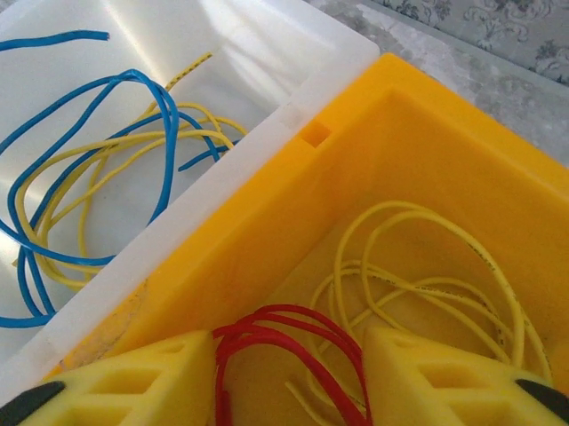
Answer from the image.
**Quick check: how far is the yellow bin @ (268,223) from the point at (438,42) in cm? Digits only.**
16.8

**Quick check: how far is the point at (394,60) from the point at (347,169) in cm? Digits only.**
3.5

**Quick check: how far is the point at (465,317) from the point at (156,363) in cm? Digits only.**
10.9

**Quick check: how far is the point at (85,372) from the point at (444,83) in cm? Digits only.**
20.1

**What depth would a depth sensor at the camera report for the yellow bin @ (268,223) in cm? Digits only.**
10.0

**Which one is closer up, the point at (394,60) or the point at (438,42)?**
point at (394,60)

**Compare the depth of the point at (85,372) and the point at (444,83). Which is farther?**
point at (444,83)

